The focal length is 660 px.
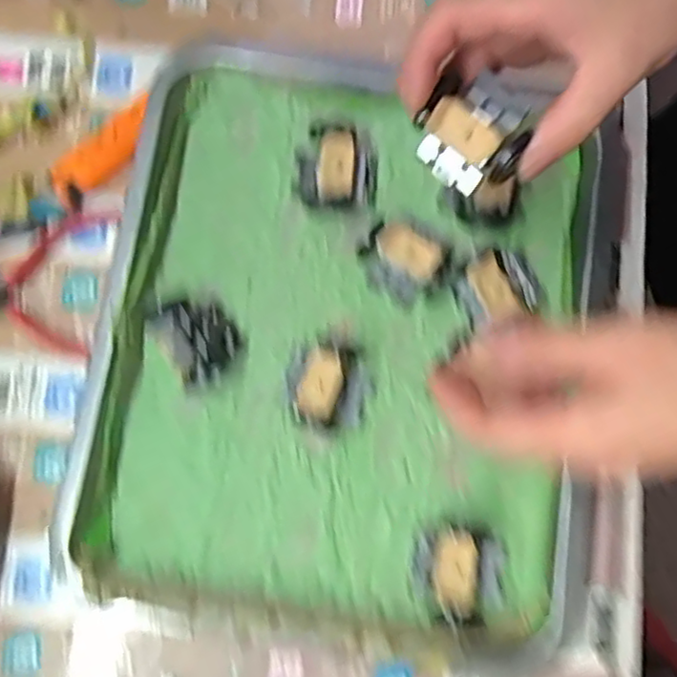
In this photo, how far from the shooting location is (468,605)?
1.036ft

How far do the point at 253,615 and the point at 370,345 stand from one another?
0.485 ft

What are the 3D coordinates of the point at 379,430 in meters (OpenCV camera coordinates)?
(0.022, 0.049, 0.353)

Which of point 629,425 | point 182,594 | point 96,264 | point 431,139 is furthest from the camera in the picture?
point 96,264

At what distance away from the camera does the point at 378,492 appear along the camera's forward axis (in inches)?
13.77

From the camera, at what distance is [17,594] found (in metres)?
0.344

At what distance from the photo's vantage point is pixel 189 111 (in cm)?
37.7

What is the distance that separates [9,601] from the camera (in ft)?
1.128

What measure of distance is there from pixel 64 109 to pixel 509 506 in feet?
1.115

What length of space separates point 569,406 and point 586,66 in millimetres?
130

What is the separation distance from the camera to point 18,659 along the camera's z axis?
0.338 meters

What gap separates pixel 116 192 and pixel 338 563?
0.241 metres

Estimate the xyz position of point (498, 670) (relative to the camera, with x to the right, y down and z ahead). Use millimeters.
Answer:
(77, 159, 316)

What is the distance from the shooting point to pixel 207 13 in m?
0.403

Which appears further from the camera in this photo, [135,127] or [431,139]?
[135,127]

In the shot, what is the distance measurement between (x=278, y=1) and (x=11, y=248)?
0.713 ft

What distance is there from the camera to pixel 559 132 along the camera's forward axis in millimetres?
261

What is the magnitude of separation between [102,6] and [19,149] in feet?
0.338

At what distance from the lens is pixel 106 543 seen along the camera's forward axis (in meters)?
0.335

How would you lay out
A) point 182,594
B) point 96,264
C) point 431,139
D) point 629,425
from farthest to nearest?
point 96,264 → point 182,594 → point 431,139 → point 629,425

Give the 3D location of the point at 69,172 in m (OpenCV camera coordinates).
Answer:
(-0.154, -0.095, 0.376)

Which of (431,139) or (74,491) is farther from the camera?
(74,491)

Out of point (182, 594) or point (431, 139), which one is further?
point (182, 594)
